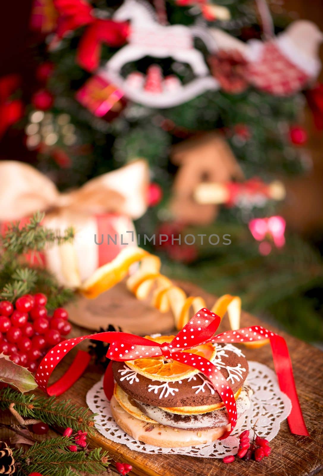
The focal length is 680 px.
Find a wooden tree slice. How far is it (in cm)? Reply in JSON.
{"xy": [119, 313], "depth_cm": 51.9}
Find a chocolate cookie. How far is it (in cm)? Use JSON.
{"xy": [184, 386], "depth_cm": 37.9}
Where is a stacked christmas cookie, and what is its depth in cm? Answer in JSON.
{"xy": [177, 397], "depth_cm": 37.3}
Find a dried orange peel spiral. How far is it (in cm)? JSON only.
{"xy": [159, 289], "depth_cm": 52.9}
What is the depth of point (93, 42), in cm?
55.1
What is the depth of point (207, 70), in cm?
60.6
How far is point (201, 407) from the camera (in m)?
0.376
